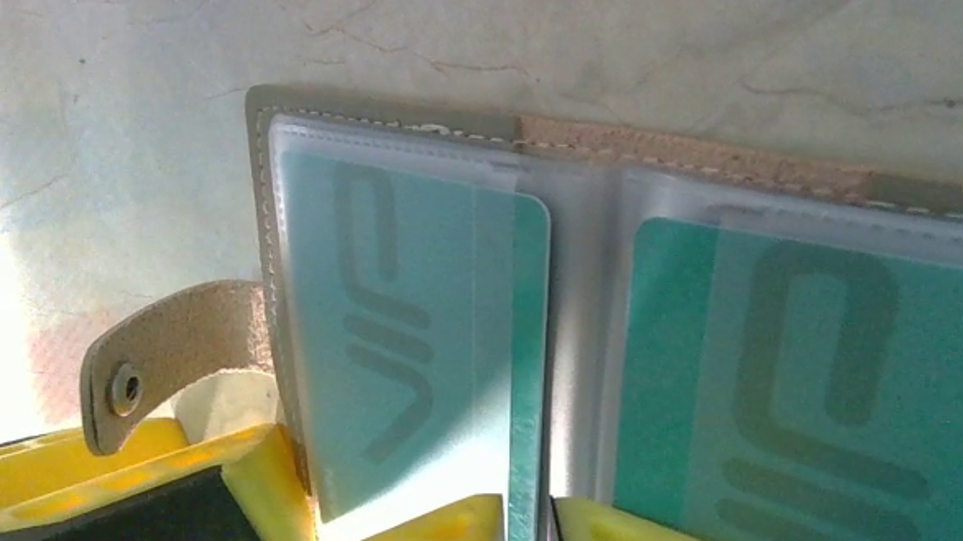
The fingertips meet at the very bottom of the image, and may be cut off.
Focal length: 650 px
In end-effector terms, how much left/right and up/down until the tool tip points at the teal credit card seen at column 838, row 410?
right 3.5 centimetres, up 2.8 centimetres

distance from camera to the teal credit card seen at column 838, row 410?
7.3 centimetres

